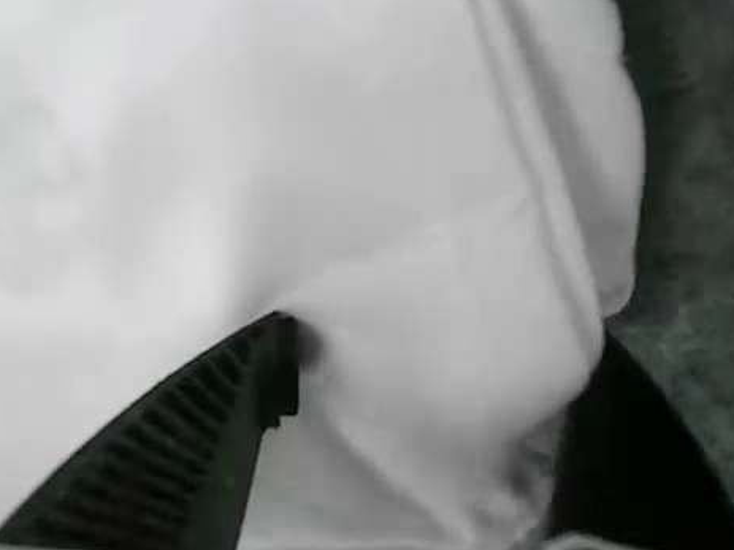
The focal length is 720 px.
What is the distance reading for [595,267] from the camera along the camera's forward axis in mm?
115

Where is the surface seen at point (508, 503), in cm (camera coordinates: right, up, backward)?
(2.6, -4.2, -13.5)

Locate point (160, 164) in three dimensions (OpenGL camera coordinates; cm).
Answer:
(-3.5, 1.9, -12.0)

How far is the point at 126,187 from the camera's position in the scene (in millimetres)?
123

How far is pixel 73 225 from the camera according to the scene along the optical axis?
0.128 m

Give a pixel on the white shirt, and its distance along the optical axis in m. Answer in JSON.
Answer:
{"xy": [159, 106], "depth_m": 0.116}

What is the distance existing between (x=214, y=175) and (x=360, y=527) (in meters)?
0.072

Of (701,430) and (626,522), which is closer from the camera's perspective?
(626,522)

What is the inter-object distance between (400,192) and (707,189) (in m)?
0.048

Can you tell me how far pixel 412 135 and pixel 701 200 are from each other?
46mm

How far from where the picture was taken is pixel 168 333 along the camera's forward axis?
0.134 metres

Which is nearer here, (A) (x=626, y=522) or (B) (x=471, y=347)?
(A) (x=626, y=522)

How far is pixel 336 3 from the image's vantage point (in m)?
0.104

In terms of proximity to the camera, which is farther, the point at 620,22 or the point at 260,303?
the point at 260,303

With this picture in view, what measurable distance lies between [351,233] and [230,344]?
27 millimetres

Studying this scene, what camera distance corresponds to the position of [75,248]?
0.130 m

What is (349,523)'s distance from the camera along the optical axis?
140 mm

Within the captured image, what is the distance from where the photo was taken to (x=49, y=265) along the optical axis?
0.433 ft
